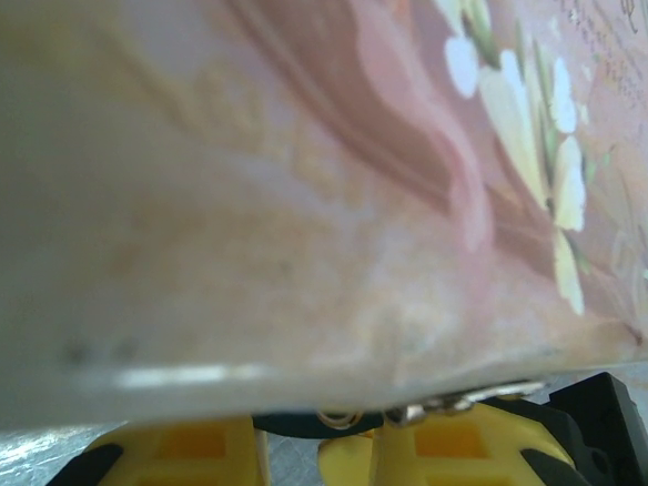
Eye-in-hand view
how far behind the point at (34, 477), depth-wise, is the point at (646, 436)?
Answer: 2.5 centimeters
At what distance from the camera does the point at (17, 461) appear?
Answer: 11.8 centimeters
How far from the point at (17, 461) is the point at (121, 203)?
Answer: 11.4 centimeters
